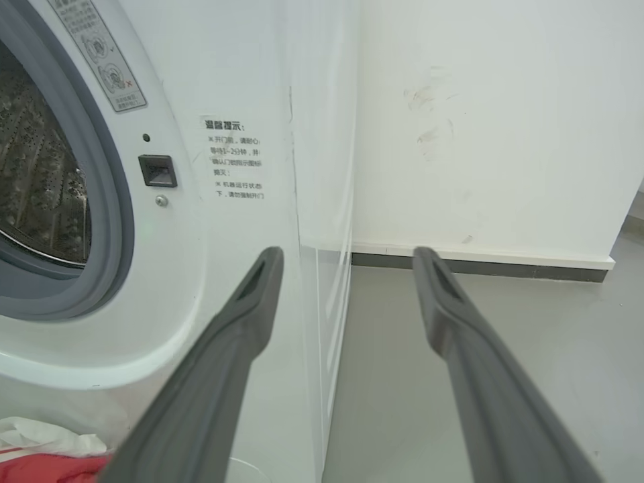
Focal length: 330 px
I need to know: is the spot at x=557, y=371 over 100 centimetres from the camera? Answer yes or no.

No

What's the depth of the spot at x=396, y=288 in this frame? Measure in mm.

Approximately 859 millimetres

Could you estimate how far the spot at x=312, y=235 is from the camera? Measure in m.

Approximately 0.259 metres

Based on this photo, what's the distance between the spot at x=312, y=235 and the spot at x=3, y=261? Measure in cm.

Approximately 39.1 centimetres

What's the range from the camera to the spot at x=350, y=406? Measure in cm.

Approximately 59.0 centimetres

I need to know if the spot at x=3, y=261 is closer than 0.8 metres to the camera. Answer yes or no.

Yes

